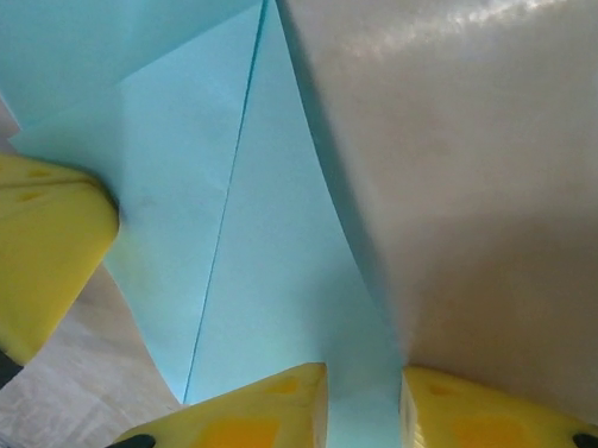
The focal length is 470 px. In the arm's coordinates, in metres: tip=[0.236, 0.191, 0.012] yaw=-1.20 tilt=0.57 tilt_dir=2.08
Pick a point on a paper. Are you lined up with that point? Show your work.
Paper: at (158, 86)
Where the gripper would land: (372, 374)
Gap right in the picture ≈ -0.048 m
Gap up in the picture ≈ 0.053 m
Picture right, in the arm's axes = (cos(yaw), sin(yaw)) = (cos(-1.20), sin(-1.20)) = (0.362, -0.932)
Picture up, in the arm's axes = (-sin(yaw), cos(yaw)) = (0.932, 0.362)
Move = gap right × picture right + gap up × picture up = -0.048 × (0.362, -0.932) + 0.053 × (0.932, 0.362) = (0.032, 0.064) m
Target = tip + move = (0.236, 0.191) + (0.032, 0.064) = (0.268, 0.255) m
Distance to move = √(0.032² + 0.064²) = 0.072 m
Lined up (within 0.02 m)? 0.072 ≥ 0.02, so no
